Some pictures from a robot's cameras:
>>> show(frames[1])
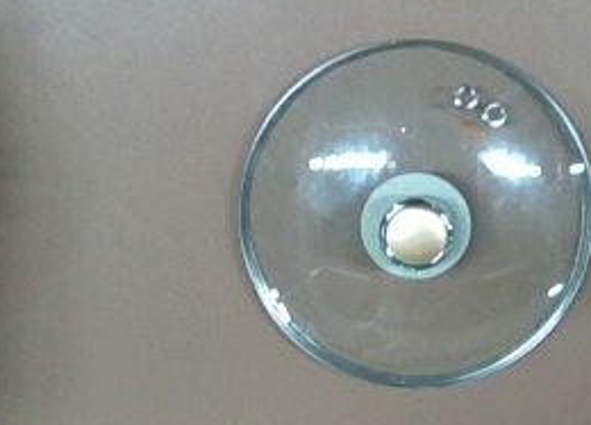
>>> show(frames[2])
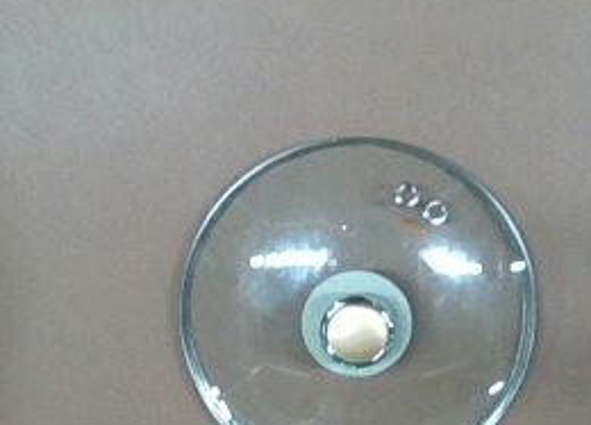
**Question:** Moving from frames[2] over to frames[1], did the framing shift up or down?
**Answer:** Down.

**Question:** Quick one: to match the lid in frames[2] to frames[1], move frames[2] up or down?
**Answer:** Up.

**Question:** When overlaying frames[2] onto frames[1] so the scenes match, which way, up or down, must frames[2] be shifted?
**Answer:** Up.

